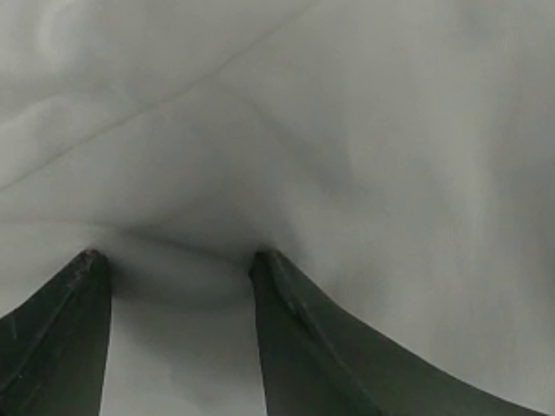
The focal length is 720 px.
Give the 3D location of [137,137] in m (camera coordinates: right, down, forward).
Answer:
(-0.027, -0.013, 0.135)

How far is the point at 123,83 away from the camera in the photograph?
131 millimetres

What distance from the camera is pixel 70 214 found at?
0.456ft

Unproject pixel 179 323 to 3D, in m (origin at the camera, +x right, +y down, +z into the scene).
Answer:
(-0.021, 0.024, 0.151)

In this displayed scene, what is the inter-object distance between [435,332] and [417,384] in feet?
0.243

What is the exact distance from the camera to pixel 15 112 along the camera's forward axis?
0.130 metres

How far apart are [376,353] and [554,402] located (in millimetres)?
85

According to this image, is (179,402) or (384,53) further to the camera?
(179,402)

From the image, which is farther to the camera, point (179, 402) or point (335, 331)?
point (179, 402)

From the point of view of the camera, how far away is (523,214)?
0.148 meters

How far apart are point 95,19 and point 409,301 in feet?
0.273

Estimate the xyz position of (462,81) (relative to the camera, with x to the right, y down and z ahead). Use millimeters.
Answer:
(34, -24, 138)

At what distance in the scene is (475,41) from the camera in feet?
0.444

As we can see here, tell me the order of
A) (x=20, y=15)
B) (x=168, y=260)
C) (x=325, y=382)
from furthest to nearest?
1. (x=168, y=260)
2. (x=20, y=15)
3. (x=325, y=382)

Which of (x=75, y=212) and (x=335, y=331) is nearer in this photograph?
(x=335, y=331)

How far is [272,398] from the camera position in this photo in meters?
0.122

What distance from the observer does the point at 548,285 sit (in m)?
0.153

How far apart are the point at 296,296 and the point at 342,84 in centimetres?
4.3

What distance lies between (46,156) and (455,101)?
78 mm

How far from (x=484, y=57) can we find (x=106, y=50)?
2.73 inches

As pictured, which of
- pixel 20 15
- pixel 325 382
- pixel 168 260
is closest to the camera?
pixel 325 382

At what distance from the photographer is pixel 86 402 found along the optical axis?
113 mm

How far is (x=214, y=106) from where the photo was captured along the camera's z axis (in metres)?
0.135
